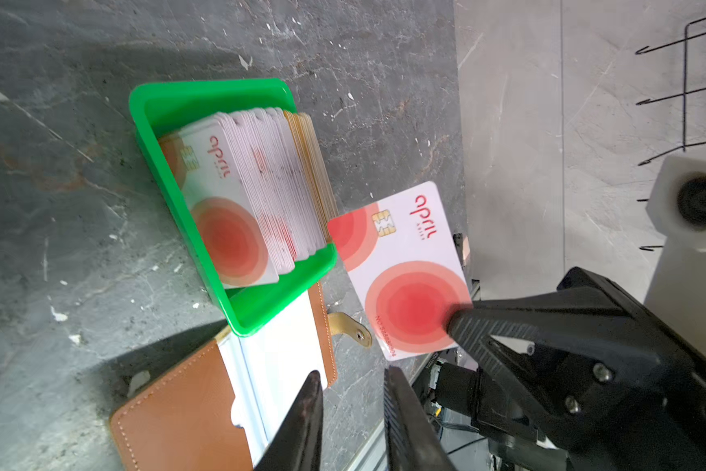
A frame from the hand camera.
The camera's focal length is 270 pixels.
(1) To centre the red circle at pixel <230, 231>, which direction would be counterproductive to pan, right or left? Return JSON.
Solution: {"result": "right"}
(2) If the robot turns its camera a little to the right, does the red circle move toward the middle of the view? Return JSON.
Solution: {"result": "no"}
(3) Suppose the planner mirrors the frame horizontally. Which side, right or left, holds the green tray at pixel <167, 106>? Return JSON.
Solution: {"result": "right"}
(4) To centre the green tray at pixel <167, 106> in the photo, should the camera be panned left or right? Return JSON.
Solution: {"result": "left"}
